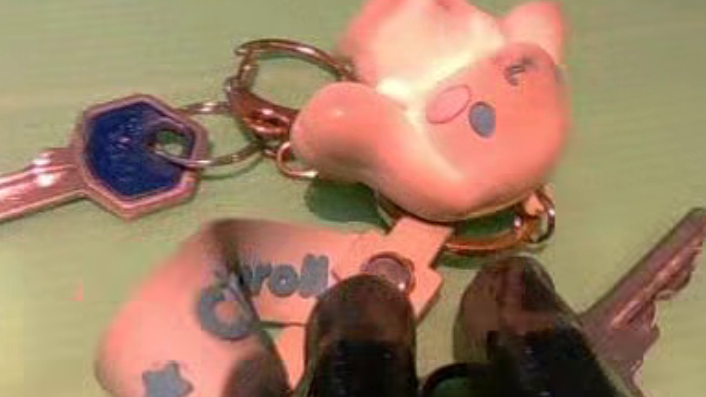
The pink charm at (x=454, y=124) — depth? About 11.6 centimeters.
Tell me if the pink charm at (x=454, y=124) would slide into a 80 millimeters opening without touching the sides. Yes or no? Yes
